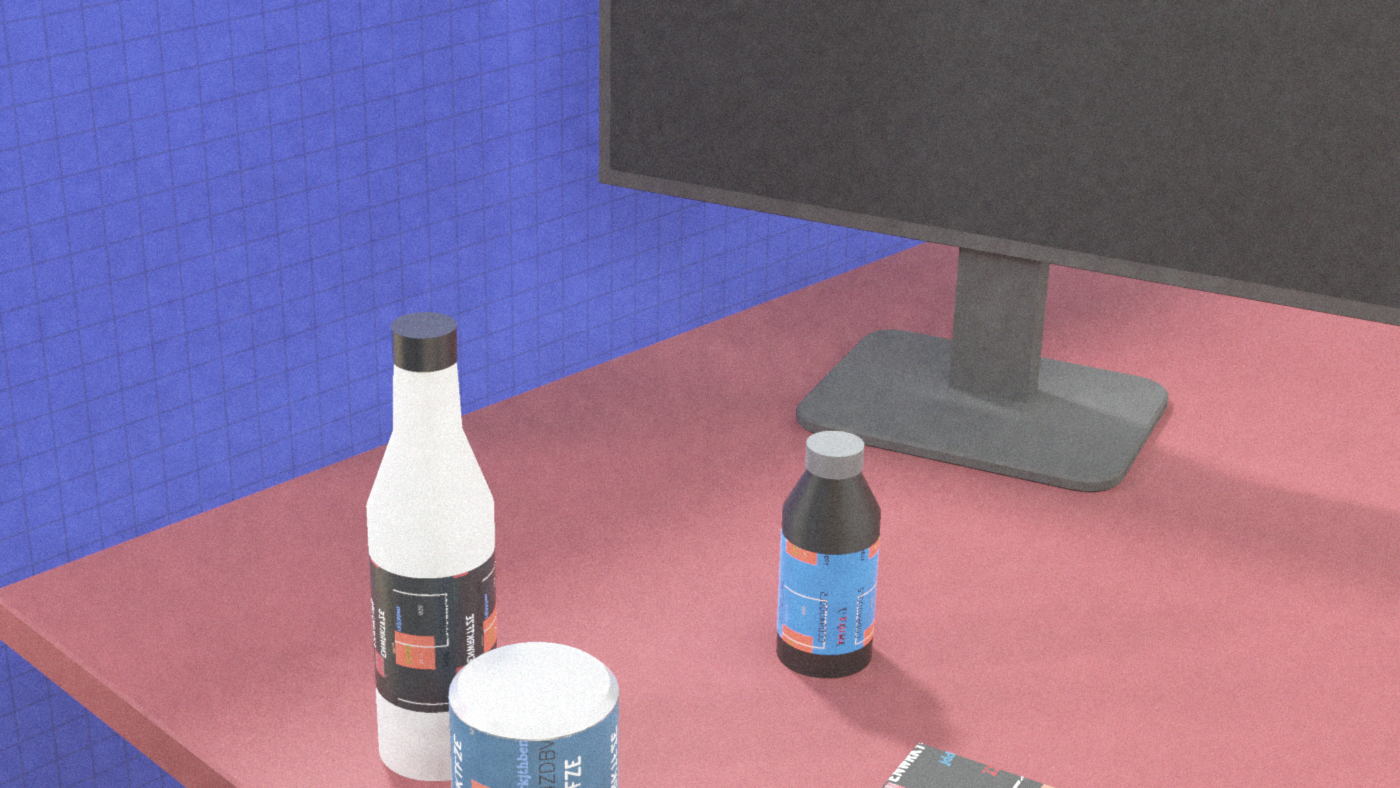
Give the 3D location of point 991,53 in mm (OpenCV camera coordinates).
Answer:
(181, -212, 1343)

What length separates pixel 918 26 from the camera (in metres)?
1.356

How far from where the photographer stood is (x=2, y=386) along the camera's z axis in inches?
50.83

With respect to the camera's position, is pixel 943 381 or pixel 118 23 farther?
pixel 943 381

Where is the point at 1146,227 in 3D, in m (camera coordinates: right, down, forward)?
(0.278, -0.104, 1.345)

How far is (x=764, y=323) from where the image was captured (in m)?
1.574

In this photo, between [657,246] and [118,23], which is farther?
[657,246]

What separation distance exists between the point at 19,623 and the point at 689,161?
539 mm

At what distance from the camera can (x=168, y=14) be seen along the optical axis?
1.289m

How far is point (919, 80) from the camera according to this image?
1370mm

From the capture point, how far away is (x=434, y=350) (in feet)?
3.203

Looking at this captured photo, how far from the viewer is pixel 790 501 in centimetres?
112.7

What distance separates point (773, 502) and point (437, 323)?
38.9 centimetres

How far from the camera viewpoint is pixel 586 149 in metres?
1.571

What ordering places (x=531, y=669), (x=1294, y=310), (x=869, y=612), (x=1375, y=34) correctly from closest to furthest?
(x=531, y=669) → (x=869, y=612) → (x=1375, y=34) → (x=1294, y=310)

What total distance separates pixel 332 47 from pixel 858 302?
17.72 inches

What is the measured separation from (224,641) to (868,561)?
35.1 cm

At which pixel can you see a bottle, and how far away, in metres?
[427, 552], 1.003 metres
